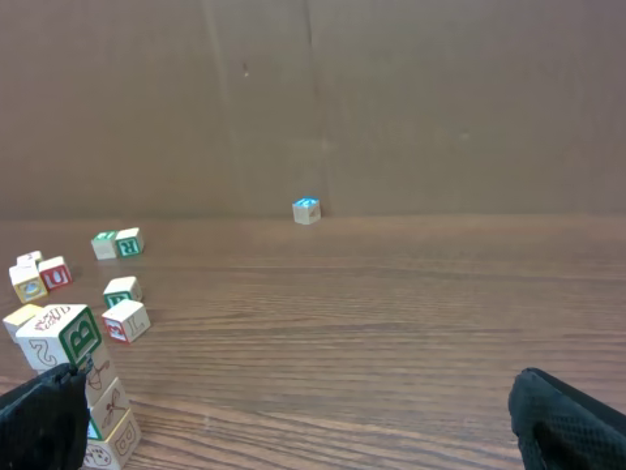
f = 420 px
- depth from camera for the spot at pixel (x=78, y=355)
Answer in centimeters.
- 26.0 centimeters
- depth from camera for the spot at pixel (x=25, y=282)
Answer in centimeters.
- 51.8 centimeters
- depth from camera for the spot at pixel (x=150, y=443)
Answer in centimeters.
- 31.3 centimeters
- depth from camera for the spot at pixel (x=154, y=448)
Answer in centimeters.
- 30.8 centimeters
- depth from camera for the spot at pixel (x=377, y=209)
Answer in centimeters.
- 63.2 centimeters
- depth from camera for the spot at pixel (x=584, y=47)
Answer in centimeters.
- 47.6 centimeters
